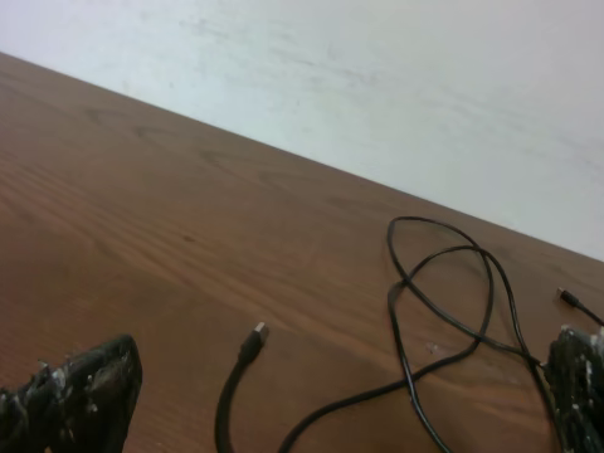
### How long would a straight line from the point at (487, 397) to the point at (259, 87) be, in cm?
Around 50.6 cm, point to point.

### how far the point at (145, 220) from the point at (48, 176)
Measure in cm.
That's roughly 12.9 cm.

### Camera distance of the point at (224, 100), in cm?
Estimated at 64.9 cm.

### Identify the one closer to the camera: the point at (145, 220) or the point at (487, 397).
It's the point at (487, 397).

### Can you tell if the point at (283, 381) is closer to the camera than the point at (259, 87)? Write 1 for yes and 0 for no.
1

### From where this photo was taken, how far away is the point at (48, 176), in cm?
About 45.8 cm.

